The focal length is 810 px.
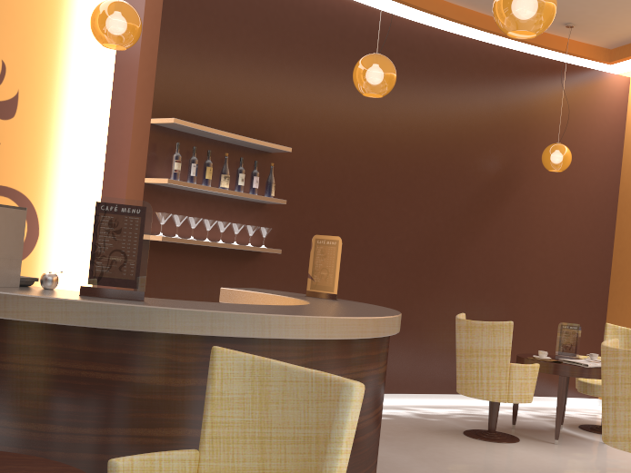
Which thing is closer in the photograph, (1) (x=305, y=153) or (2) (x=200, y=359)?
(2) (x=200, y=359)

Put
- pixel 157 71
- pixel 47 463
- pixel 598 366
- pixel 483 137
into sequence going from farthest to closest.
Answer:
pixel 483 137, pixel 598 366, pixel 157 71, pixel 47 463

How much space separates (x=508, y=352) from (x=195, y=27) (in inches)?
141

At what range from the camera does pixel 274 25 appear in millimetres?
7012

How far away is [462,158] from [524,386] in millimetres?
2750

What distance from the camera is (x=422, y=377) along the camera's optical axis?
8138 mm

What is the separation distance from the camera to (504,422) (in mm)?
7487

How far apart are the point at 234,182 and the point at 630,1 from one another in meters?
3.98

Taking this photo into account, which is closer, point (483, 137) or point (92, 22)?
point (92, 22)

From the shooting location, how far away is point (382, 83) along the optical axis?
5.39 meters

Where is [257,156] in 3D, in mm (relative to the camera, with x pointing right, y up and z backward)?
(-491, 682, -6953)

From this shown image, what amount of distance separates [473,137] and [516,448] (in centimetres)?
340

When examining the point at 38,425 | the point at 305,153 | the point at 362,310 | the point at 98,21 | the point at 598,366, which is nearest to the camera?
the point at 38,425

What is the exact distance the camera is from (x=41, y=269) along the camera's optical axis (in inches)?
247

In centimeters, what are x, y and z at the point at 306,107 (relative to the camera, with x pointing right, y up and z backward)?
(-7, 116, -730)

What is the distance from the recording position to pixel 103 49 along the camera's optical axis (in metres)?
6.69

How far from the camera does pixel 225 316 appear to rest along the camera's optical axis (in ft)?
10.6

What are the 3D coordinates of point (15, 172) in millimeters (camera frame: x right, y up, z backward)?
(-2186, 469, -6029)

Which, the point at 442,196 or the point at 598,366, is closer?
the point at 598,366

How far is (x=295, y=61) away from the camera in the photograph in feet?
23.6

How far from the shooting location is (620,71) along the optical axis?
9208 mm

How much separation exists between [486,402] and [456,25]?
399 centimetres

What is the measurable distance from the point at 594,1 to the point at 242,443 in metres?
6.25
